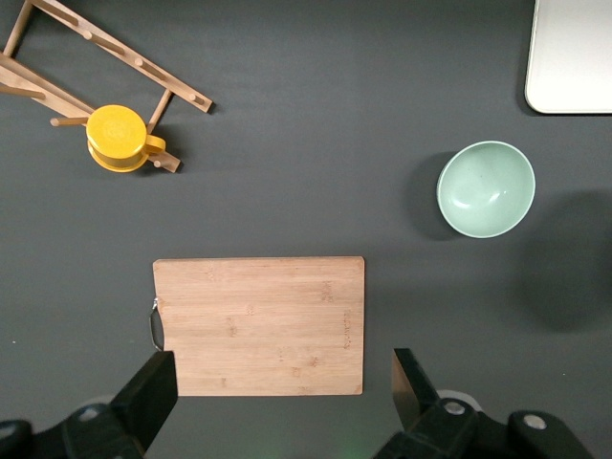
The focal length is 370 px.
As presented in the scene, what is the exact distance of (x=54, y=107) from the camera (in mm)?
484

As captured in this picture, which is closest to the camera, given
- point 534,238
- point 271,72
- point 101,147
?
point 101,147

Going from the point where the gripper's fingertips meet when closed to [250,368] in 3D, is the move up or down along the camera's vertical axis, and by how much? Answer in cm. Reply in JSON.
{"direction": "down", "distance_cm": 16.0}

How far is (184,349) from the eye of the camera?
60.4 cm

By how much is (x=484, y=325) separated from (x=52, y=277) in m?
0.70

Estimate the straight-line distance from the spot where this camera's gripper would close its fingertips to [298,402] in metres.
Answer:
0.52

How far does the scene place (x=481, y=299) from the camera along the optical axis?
0.59m

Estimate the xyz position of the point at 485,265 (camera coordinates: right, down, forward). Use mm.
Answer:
(278, 50, 582)

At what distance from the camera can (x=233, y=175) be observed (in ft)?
1.83

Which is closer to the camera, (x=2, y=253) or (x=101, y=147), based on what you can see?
(x=101, y=147)

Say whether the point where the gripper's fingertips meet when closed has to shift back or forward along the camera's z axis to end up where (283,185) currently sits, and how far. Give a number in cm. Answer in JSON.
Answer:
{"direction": "forward", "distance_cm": 39.6}

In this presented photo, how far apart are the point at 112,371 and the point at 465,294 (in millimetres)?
602

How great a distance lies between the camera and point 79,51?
52.3 centimetres

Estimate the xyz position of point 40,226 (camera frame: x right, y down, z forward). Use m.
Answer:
(-0.420, -0.012, 0.575)

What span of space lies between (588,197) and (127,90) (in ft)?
2.32

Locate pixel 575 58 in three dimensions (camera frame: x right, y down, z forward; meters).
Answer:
(0.374, -0.246, 0.517)

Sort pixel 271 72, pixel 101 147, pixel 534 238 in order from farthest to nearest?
pixel 534 238 → pixel 271 72 → pixel 101 147

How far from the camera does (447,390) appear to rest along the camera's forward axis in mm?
626

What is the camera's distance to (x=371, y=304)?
59.6 centimetres

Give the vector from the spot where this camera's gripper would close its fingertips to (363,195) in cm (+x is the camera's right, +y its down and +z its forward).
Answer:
(9.3, -12.0, 39.7)

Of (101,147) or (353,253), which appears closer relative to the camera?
(101,147)

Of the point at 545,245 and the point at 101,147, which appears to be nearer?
the point at 101,147

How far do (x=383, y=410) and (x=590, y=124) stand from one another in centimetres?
55.3

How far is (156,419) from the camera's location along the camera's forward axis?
13.0cm

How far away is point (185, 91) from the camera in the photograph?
0.51m

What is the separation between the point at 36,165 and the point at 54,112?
86 millimetres

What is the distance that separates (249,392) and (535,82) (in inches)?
25.50
